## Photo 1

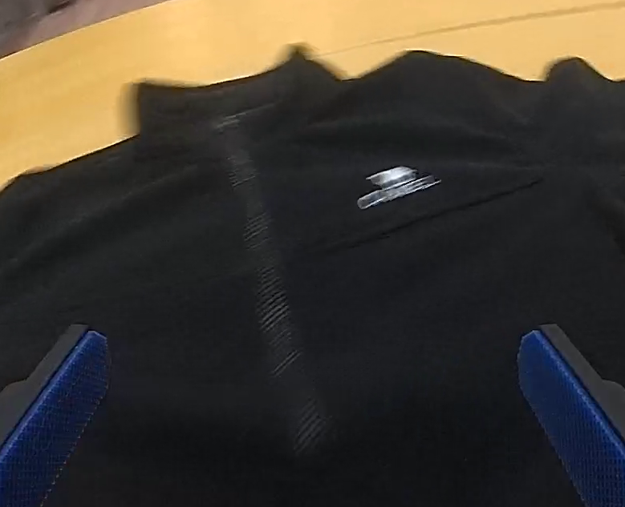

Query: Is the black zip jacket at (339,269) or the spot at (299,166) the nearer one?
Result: black zip jacket at (339,269)
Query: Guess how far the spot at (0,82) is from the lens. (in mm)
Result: 664
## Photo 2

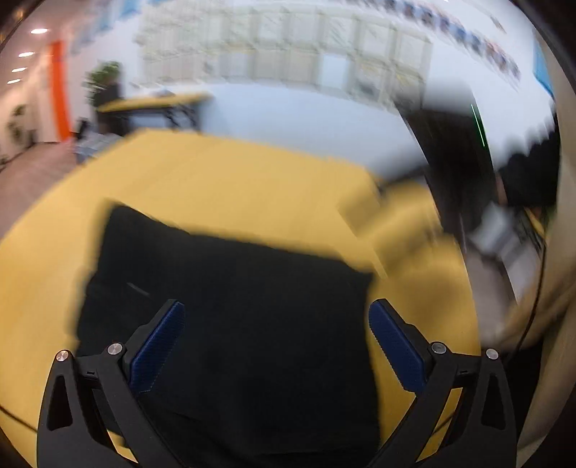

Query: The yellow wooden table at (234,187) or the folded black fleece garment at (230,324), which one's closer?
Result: folded black fleece garment
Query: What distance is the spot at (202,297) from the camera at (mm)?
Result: 272
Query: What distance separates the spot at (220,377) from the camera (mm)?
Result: 203
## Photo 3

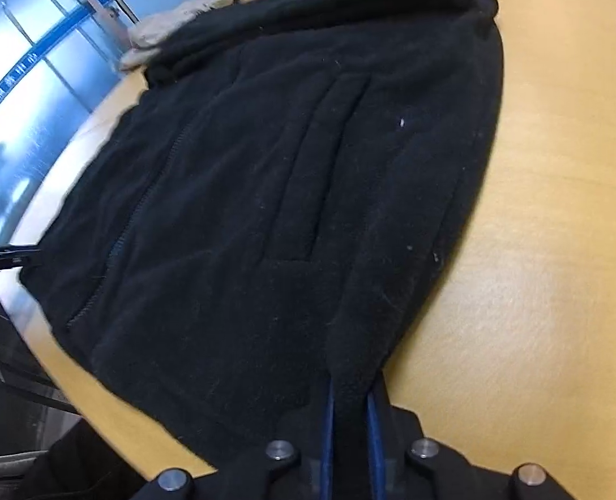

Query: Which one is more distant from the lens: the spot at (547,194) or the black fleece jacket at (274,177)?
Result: black fleece jacket at (274,177)
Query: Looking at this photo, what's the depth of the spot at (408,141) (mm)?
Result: 185
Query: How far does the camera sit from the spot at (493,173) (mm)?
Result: 166
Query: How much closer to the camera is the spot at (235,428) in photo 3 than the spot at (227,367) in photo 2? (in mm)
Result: 71
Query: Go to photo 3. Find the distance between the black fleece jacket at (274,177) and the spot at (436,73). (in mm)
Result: 133
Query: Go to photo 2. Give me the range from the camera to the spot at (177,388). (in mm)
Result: 182
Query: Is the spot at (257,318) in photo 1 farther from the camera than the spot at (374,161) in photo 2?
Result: Nope.
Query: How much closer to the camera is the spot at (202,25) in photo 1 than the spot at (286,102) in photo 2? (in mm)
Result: 741
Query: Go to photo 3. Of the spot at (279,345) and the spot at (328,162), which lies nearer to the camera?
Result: spot at (279,345)
